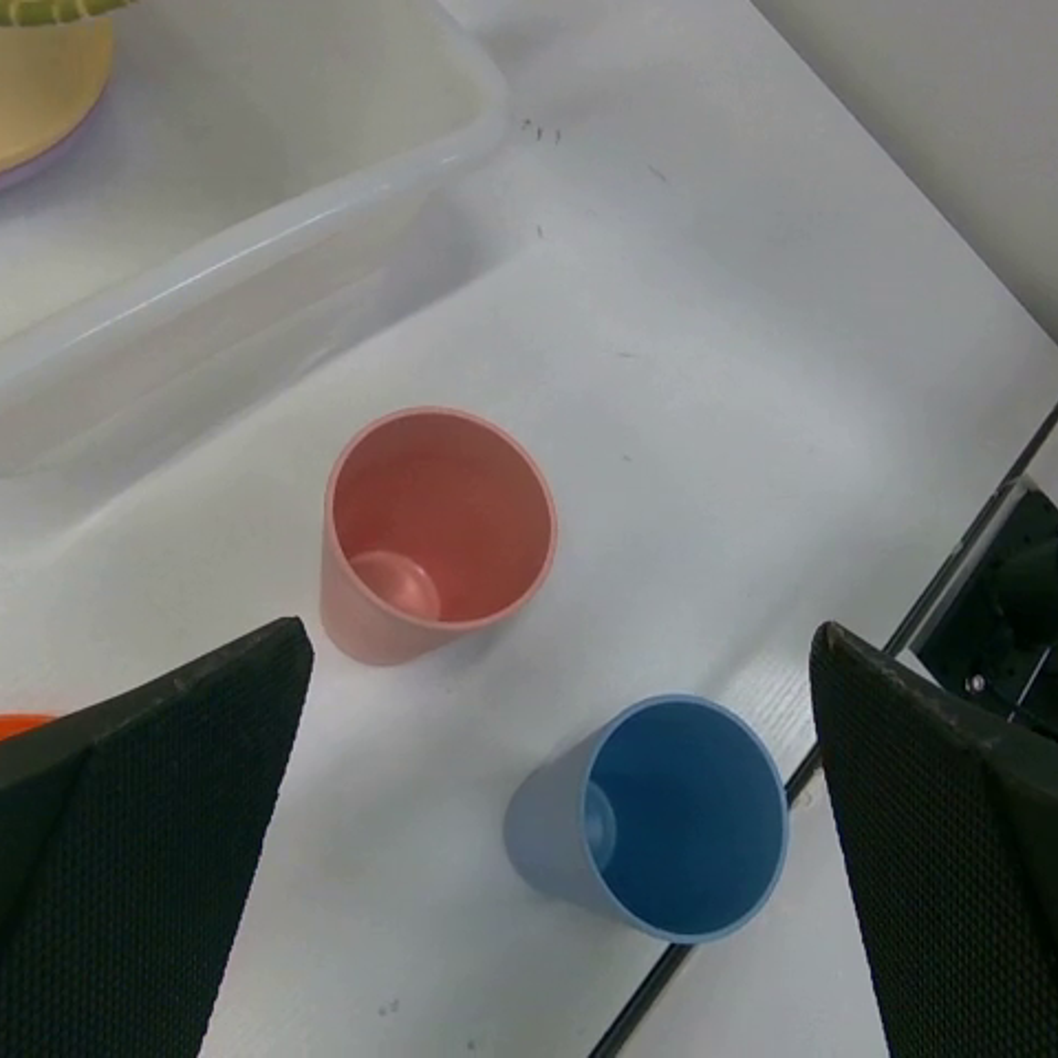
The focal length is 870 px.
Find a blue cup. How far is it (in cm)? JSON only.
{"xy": [655, 827], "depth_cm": 39.8}
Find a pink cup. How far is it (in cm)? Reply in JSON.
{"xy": [439, 508], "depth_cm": 39.2}
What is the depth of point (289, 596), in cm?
40.9
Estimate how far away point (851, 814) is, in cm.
12.2
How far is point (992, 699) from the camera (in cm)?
54.6
